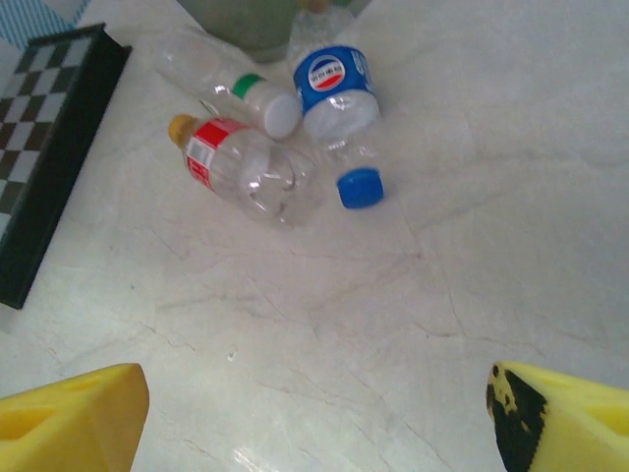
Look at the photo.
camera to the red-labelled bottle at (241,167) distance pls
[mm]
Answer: 277
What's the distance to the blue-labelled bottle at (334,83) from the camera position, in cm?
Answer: 26.6
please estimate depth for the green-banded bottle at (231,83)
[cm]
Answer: 32.3
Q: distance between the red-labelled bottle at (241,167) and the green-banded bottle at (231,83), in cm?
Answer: 9.3
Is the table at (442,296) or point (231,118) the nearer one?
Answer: table at (442,296)
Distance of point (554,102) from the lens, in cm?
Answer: 25.4
